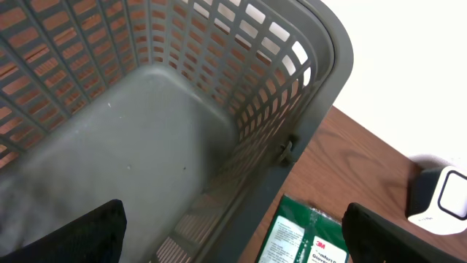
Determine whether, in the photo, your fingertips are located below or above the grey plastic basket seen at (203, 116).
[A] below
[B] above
[A]
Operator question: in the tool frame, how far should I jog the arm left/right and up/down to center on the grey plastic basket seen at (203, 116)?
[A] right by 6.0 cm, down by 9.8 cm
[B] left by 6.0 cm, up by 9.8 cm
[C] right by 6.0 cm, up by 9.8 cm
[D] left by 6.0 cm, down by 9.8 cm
[D]
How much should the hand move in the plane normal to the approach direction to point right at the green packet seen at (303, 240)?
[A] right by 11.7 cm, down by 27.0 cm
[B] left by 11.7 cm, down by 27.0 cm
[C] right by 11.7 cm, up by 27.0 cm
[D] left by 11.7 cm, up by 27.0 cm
[A]
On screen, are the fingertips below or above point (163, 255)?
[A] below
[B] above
[B]
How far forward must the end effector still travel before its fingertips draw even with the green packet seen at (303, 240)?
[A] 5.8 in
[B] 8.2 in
[B]
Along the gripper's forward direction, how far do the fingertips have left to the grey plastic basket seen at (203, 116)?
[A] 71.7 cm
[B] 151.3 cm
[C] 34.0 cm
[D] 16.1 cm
[C]
